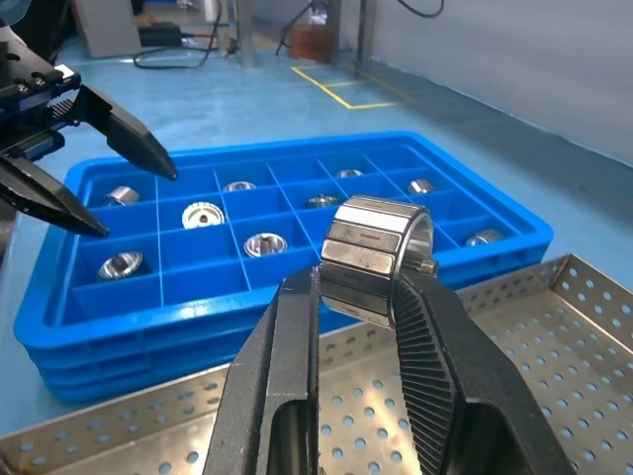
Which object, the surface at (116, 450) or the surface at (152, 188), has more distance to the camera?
The surface at (152, 188)
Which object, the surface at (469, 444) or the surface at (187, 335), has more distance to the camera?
The surface at (187, 335)
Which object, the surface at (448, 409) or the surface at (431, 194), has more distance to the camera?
The surface at (431, 194)
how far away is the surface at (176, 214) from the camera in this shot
363 mm
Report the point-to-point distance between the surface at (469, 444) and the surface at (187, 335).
200 mm
